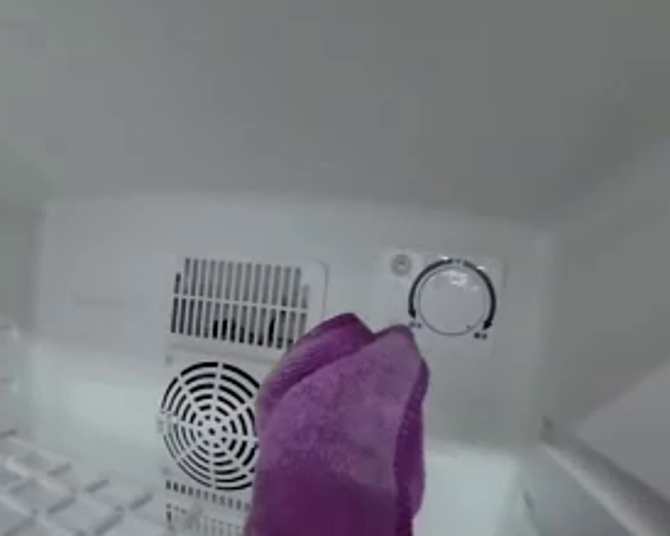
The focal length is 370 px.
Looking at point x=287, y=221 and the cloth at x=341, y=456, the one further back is point x=287, y=221.
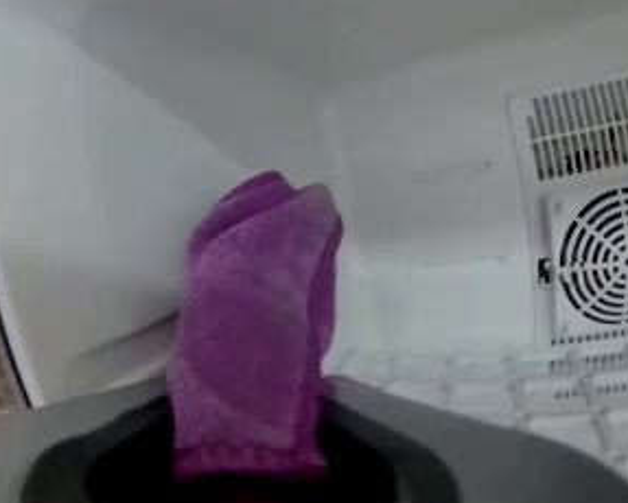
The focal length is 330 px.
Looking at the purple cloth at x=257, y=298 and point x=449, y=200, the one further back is point x=449, y=200.
